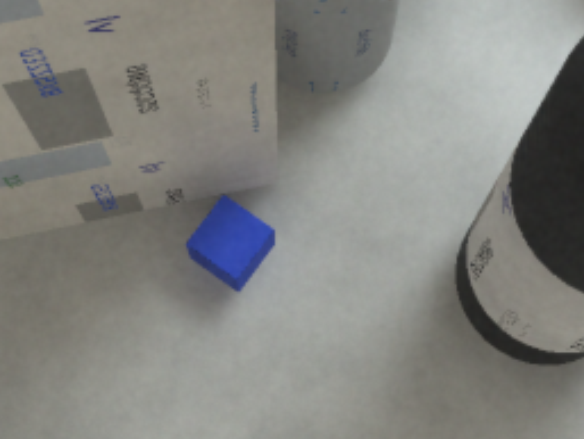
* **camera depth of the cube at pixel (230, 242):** 58.0 cm
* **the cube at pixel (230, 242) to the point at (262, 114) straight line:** 8.7 cm
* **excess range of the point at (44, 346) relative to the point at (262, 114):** 8.1 cm
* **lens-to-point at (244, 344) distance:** 59.9 cm
